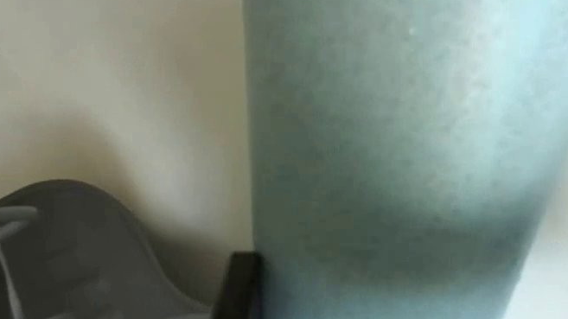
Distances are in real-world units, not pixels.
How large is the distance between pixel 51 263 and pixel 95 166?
4.6cm

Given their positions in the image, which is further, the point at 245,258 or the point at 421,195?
the point at 245,258

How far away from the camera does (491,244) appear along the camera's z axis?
13.0cm

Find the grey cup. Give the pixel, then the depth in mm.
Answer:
[416,98], 113 mm

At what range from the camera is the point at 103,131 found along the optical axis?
0.248 meters

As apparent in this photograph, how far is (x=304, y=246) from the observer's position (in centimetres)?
13.8

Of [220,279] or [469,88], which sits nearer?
[469,88]

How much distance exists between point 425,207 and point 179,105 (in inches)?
5.16

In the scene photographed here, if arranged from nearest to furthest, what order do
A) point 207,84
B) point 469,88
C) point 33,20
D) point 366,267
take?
point 469,88
point 366,267
point 207,84
point 33,20

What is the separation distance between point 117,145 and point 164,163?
0.074 feet

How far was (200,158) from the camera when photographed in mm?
230

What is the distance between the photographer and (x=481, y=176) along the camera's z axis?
0.395ft

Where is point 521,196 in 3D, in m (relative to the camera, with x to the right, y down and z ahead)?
(0.049, 0.008, 0.127)

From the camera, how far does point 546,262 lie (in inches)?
7.15

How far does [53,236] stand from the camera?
0.724 feet

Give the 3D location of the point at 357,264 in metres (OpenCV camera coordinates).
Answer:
(0.016, 0.022, 0.133)

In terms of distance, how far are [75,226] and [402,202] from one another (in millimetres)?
136

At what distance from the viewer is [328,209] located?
0.130 metres
